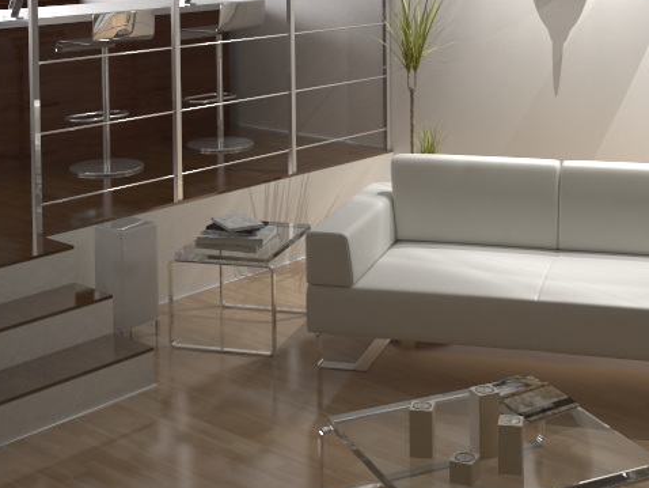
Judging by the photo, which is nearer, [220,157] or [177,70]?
[177,70]

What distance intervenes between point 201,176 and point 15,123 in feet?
3.55

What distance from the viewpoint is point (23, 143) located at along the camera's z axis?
257 inches

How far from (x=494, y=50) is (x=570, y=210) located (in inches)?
58.8

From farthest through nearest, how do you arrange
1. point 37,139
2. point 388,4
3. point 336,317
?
1. point 388,4
2. point 37,139
3. point 336,317

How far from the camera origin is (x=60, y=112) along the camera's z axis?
6653 millimetres

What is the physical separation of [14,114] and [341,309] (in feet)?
8.63

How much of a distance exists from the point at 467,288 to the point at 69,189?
2.33 meters

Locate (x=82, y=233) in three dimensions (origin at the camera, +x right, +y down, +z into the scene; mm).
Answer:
(-1044, -58, 5344)

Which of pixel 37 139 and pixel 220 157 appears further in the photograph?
pixel 220 157

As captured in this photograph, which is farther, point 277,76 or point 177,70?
point 277,76

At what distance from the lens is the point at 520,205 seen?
16.4 feet

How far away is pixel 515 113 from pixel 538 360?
1.66 m

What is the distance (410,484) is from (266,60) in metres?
4.34

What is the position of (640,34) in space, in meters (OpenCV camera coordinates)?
(1.51, -0.97, 5.55)

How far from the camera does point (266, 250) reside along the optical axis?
5060 mm

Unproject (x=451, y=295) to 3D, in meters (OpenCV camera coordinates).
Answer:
(0.47, 0.18, 4.53)

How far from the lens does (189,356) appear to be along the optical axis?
5.09m

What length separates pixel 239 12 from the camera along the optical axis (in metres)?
6.64

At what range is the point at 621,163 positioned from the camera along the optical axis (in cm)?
491

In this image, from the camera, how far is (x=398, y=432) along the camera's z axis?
12.2 ft

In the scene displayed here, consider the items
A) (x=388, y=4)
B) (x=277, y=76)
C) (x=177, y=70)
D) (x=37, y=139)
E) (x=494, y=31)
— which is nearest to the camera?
(x=37, y=139)

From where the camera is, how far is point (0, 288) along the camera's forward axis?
15.8 feet
